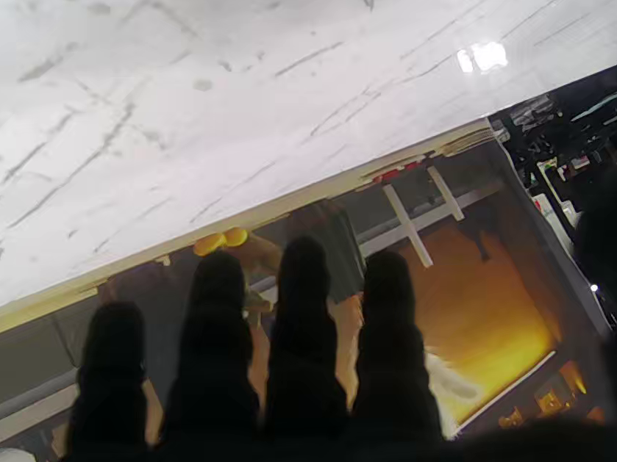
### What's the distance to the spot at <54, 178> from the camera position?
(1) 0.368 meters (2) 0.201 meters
(2) 0.201 meters

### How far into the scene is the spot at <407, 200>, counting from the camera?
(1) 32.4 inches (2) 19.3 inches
(1) 32.4 inches

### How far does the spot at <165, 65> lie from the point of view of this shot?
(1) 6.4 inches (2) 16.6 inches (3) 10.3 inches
(1) 6.4 inches

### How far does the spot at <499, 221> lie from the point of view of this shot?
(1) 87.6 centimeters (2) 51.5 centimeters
(1) 87.6 centimeters

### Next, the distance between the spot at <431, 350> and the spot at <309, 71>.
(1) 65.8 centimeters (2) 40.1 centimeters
(1) 65.8 centimeters

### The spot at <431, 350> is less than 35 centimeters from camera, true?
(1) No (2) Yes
(1) No

